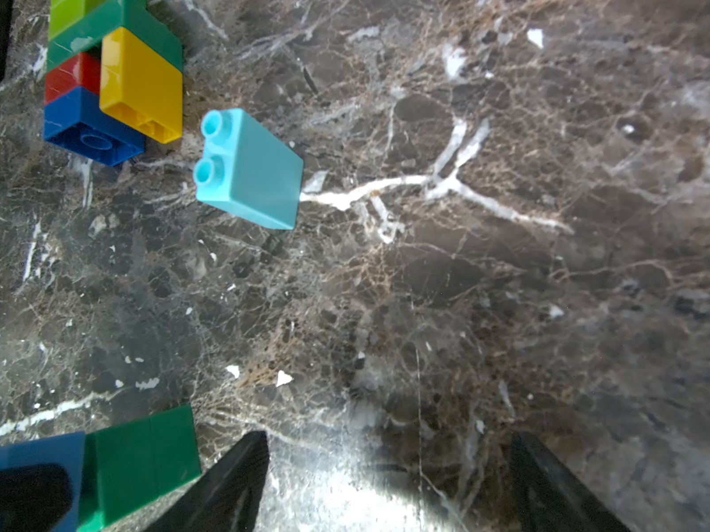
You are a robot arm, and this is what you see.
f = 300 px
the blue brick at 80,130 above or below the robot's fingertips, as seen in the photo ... above
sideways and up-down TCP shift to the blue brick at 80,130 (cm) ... left 17.1, up 8.0
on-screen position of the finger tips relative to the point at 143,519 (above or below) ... above
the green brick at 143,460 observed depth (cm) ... 12.3
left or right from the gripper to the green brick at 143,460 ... left
